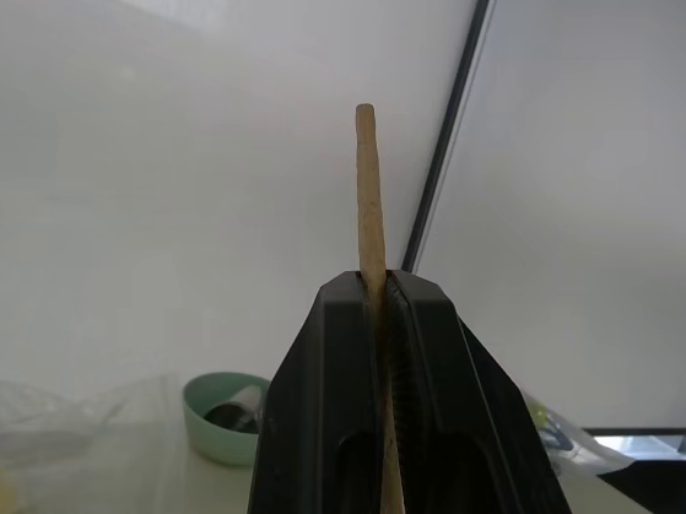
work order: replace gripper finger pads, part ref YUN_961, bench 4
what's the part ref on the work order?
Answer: YUN_961
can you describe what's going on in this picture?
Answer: a black two-fingered gripper is holding a thin wooden stick upright in front of a plain pale wall. there's a small green bowl with something dark in it to the left, plus some clear plastic at the left edge and a plastic packet on the right. a dark strip runs diagonally up the wall.
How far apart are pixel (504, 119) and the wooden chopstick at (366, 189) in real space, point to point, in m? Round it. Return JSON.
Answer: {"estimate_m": 0.83}
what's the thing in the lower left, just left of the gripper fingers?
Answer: a small green bowl or cup
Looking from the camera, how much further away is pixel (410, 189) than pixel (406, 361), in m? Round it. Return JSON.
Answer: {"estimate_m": 0.76}
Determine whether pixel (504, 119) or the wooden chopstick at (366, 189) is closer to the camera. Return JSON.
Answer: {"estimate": "wooden chopstick at (366, 189)"}
